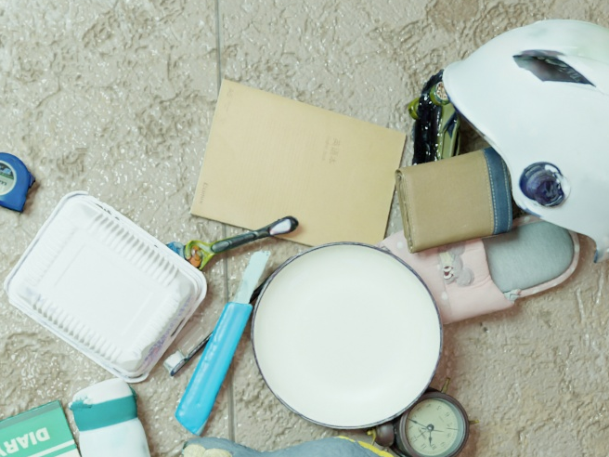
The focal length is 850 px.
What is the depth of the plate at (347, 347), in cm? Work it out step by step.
Edges: (250, 335), (442, 335)
True size parallel to the image plane ~ 19.7 cm
Size in pixels = 442 - 250 = 192 px
Distance from the camera = focal length * true size / size in pixels = 850 * 19.7 / 192 = 87.2 cm
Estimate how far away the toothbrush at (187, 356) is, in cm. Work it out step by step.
Edges: (165, 369), (267, 278)
True size parallel to the image plane ~ 14.3 cm
Size in pixels = sqrt((267 - 165)**2 + (369 - 278)**2) = 137 px
Distance from the camera = focal length * true size / size in pixels = 850 * 14.3 / 137 = 88.7 cm
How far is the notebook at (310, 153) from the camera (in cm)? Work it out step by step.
Edges: (204, 149), (393, 198)
True size parallel to the image plane ~ 20.8 cm
Size in pixels = sqrt((393 - 204)**2 + (198 - 149)**2) = 195 px
Distance from the camera = focal length * true size / size in pixels = 850 * 20.8 / 195 = 90.7 cm
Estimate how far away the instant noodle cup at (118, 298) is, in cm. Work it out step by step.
Edges: (34, 237), (176, 336)
True size parallel to the image plane ~ 17.0 cm
Size in pixels = sqrt((176 - 34)**2 + (336 - 237)**2) = 173 px
Distance from the camera = focal length * true size / size in pixels = 850 * 17.0 / 173 = 83.5 cm
